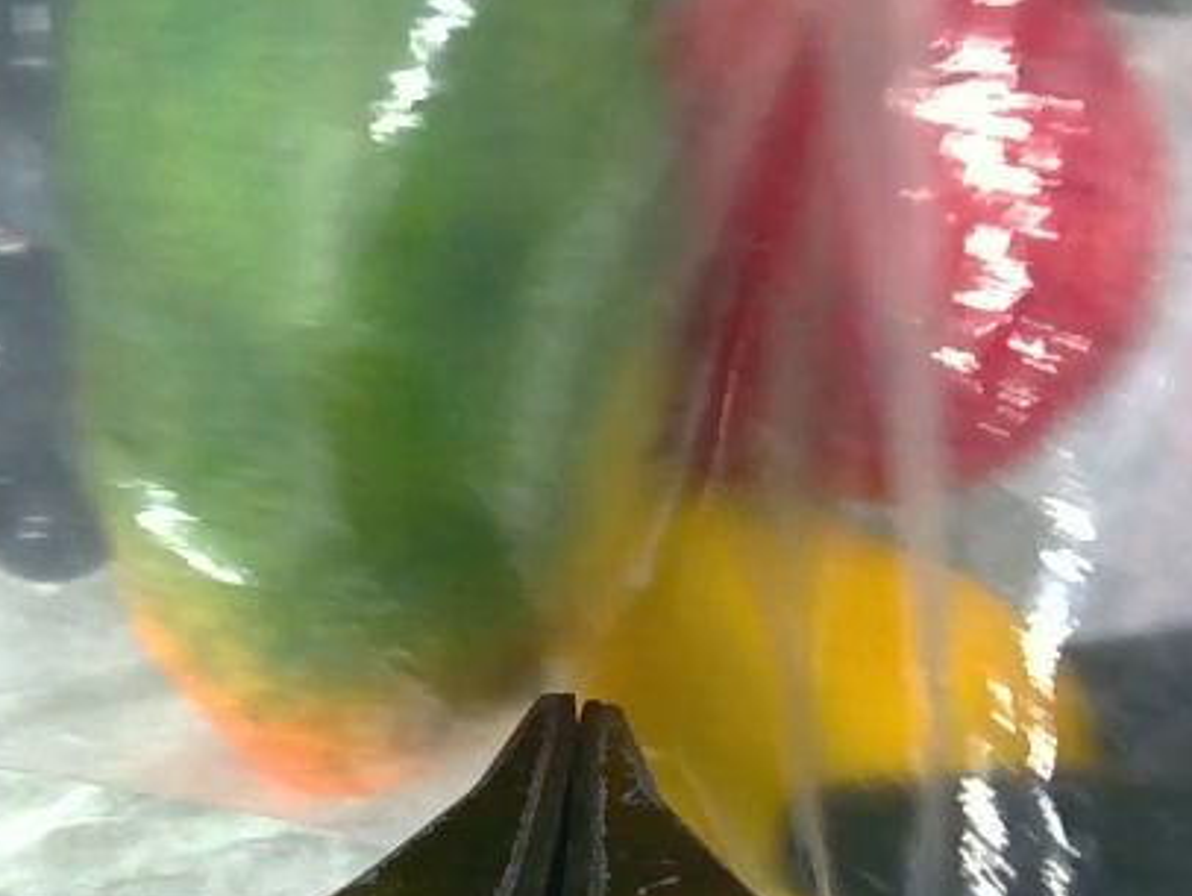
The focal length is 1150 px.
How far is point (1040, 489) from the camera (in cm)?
21.5
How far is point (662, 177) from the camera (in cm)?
16.5
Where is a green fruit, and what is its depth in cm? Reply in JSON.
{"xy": [362, 124], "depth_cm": 14.5}
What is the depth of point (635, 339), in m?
0.17
